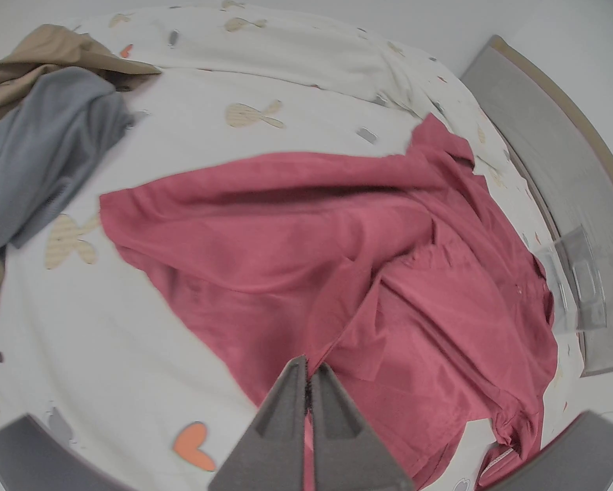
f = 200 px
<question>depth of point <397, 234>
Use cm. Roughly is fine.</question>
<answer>18 cm.</answer>
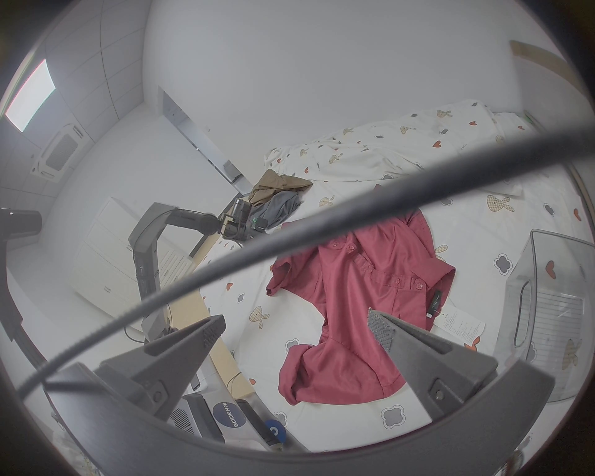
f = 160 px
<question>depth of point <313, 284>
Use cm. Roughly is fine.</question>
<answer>46 cm.</answer>
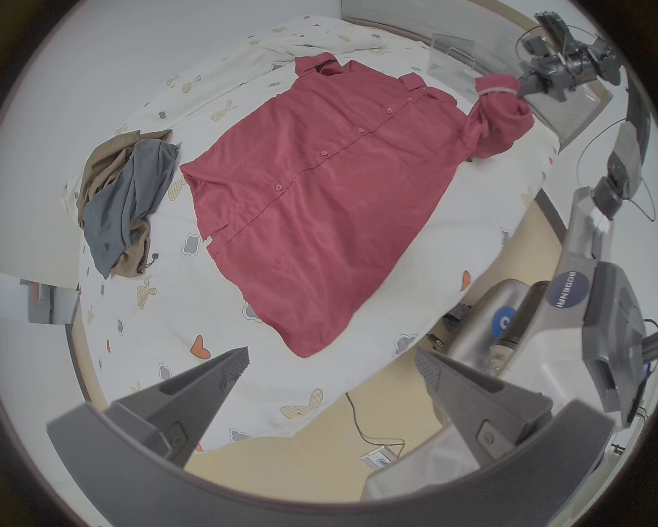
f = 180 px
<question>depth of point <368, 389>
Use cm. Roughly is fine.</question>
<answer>54 cm.</answer>
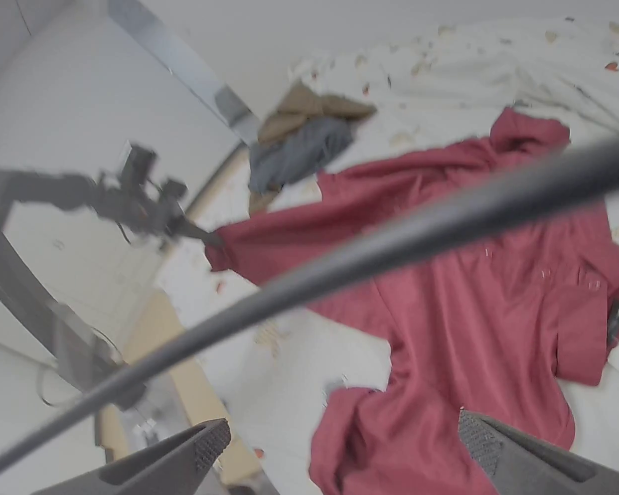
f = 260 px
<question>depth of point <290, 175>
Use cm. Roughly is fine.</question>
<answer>73 cm.</answer>
